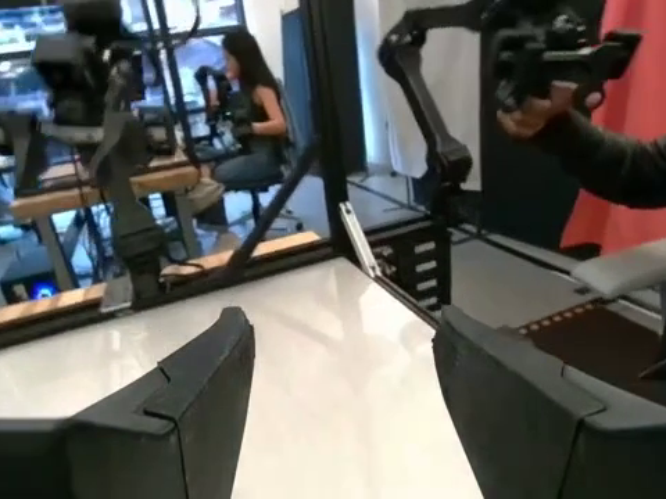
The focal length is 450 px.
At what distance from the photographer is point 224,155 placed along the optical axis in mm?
2393

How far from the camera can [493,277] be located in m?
2.47

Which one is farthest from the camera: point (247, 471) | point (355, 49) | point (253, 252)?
point (355, 49)

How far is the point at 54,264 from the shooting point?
1960mm

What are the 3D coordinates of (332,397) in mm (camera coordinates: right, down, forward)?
(-2, 168, 510)

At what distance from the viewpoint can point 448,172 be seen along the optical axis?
875 millimetres

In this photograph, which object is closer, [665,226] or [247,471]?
[247,471]

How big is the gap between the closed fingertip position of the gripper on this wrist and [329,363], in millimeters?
475

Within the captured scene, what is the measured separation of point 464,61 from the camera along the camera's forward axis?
2.68 meters

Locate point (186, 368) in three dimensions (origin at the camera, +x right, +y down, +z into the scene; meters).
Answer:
(-0.024, 0.020, 0.072)

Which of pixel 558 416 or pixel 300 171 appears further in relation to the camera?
pixel 300 171

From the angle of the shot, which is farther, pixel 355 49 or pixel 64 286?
pixel 355 49

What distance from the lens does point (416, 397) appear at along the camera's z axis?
1.634 feet

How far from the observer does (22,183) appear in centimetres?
40.2

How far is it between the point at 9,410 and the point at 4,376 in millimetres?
97

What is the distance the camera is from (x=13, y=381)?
0.59 meters

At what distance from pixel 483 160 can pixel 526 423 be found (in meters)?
2.98

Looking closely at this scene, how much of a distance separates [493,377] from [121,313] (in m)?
0.77

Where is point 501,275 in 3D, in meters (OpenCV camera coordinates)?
(0.898, 0.138, 2.475)

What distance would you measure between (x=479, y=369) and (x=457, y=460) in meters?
0.38

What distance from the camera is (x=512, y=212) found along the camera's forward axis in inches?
108.86

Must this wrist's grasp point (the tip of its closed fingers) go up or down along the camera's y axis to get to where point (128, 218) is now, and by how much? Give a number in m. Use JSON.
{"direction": "up", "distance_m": 0.070}

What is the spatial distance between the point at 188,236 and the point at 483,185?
1875 mm

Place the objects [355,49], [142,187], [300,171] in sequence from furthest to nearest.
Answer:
[355,49], [142,187], [300,171]

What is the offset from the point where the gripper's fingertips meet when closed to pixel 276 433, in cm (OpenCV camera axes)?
(-6.2, 17.3, 35.6)

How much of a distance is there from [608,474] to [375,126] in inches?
152.61

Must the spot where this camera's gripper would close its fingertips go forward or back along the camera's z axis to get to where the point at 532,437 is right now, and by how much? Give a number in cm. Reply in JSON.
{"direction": "back", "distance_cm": 4.0}
